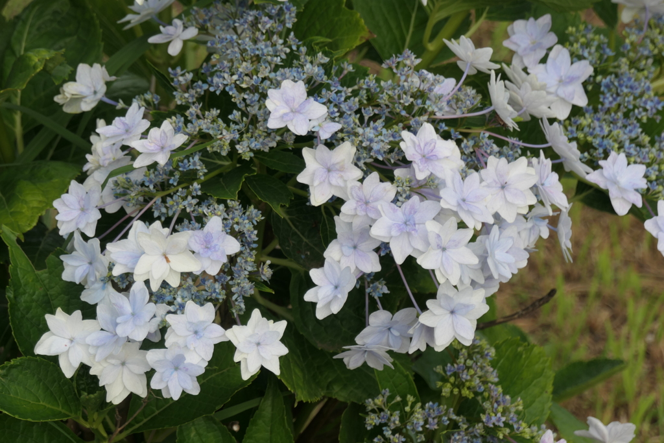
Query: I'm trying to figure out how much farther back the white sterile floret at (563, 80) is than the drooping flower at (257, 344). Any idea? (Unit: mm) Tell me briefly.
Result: Around 108 millimeters deeper.
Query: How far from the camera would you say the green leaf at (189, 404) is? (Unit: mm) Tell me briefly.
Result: Approximately 613 millimeters.
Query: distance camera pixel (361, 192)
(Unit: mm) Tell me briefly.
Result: The camera is 535 millimeters from pixel (361, 192).
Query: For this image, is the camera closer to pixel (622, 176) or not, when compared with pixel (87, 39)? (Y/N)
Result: Y.
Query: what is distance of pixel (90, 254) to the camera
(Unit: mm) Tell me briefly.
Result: The camera is 561 millimeters from pixel (90, 254).
